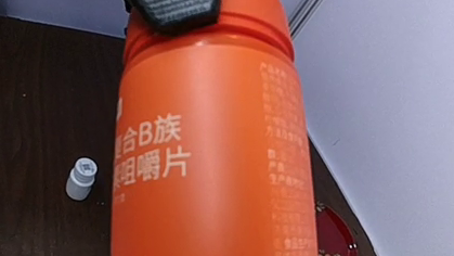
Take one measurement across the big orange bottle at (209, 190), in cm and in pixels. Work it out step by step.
Real size ≈ 4.6 cm
Edges: (114, 192), (311, 189)
Size in pixels = √((311 − 114)² + (192 − 189)²) = 197 px
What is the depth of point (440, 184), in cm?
58.7
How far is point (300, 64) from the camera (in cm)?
89.8
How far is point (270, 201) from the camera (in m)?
0.074
